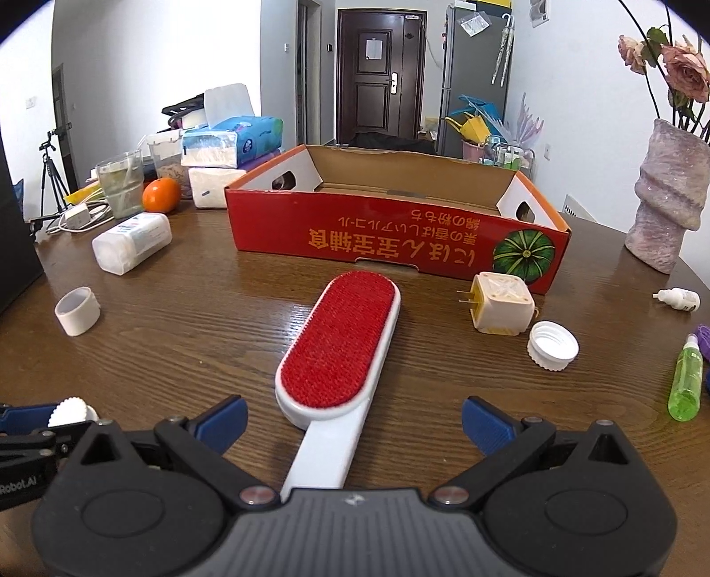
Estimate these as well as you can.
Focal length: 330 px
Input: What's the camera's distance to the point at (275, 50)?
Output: 2038 mm
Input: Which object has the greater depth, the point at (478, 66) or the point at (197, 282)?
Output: The point at (478, 66)
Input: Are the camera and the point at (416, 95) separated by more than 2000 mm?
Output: Yes
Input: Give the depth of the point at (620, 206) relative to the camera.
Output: 768 mm
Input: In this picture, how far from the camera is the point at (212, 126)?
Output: 350 mm
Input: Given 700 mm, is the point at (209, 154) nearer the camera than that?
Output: Yes
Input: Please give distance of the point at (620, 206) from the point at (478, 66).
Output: 2087 mm
